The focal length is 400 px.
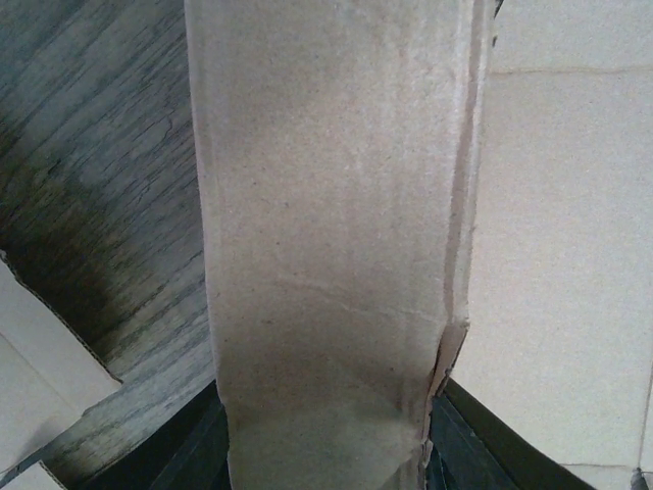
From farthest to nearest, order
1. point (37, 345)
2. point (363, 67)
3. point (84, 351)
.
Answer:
1. point (37, 345)
2. point (84, 351)
3. point (363, 67)

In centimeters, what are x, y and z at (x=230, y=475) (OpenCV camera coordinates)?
(-2.1, 4.7, 8.2)

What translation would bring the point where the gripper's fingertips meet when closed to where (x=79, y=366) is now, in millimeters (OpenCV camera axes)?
(-95, 10, 54)

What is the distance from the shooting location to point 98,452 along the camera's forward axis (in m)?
0.188

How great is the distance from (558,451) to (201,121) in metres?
0.205

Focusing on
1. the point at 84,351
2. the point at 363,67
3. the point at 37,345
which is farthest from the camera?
the point at 37,345

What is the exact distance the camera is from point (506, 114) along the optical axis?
15.2cm

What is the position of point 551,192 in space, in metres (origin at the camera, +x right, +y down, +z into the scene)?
(0.086, -0.022, 0.155)

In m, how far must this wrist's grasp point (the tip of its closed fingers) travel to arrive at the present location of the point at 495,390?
0.113

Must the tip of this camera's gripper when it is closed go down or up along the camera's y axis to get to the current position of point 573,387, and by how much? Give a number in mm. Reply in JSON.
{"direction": "down", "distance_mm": 26}

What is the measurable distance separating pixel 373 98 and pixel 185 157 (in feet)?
0.393

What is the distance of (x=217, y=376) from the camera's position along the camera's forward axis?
0.243 ft

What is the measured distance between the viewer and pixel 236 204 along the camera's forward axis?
67 millimetres

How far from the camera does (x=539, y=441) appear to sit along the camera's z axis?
0.180 metres

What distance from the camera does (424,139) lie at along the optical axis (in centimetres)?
6.6

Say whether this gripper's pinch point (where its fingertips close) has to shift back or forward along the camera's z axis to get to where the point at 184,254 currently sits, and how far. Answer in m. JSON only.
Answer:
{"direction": "forward", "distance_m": 0.075}

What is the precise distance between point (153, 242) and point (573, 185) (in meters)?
0.172

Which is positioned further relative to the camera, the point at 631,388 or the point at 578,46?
the point at 631,388

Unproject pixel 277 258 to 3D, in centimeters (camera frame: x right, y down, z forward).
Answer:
(-0.9, 0.2, 7.0)

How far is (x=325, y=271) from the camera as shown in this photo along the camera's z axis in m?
0.071

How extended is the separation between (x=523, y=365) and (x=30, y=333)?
207mm

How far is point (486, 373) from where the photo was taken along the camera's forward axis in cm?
17.5

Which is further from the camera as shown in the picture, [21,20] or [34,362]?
[34,362]

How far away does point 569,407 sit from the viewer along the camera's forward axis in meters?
0.176

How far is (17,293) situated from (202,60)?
0.129 m

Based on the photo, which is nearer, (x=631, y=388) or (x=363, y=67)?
(x=363, y=67)
